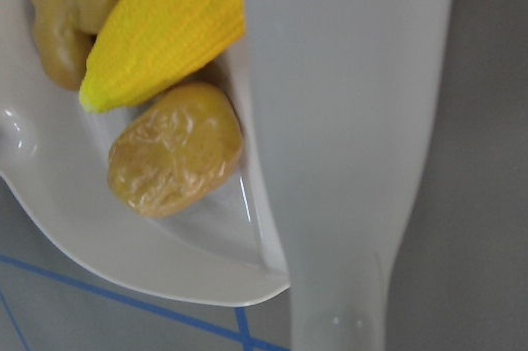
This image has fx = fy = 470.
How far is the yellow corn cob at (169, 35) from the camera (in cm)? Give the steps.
Actual span ≈ 5.1 cm
Edge pixels: (120, 0), (206, 62)
Span in pixels = sqrt((206 - 120)^2 + (62 - 0)^2) = 106 px
Depth = focal length * actual span / span in pixels = 470 * 5.1 / 106 = 22.6 cm
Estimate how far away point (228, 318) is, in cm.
37.2
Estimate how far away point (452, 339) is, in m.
0.271
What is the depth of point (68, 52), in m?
0.275
